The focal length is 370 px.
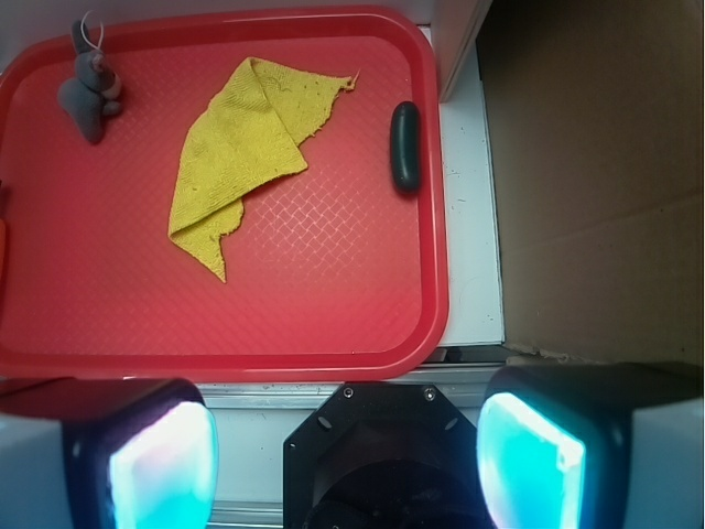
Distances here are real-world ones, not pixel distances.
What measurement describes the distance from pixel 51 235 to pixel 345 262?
274 mm

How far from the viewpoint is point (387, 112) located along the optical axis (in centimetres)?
32.6

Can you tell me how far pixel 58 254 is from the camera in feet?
1.046

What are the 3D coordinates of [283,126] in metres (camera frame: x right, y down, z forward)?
(-0.046, -0.128, 0.322)

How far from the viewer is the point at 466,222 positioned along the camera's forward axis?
31.8 cm

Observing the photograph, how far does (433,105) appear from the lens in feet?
1.003

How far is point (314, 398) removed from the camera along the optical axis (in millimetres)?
307

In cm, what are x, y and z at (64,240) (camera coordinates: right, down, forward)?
(-24.9, -2.7, 32.0)

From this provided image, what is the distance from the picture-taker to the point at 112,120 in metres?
0.328

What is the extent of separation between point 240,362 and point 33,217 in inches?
9.55

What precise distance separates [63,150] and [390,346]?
355 millimetres

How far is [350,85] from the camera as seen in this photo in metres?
0.326

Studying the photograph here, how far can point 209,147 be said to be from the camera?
32.1 centimetres

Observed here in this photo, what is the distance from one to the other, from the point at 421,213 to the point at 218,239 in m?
0.177

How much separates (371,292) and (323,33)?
0.241 metres

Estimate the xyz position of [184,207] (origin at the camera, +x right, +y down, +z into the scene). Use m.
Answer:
(-0.133, -0.055, 0.318)

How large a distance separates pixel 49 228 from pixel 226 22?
0.249m

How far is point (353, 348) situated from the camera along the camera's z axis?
1.011 feet
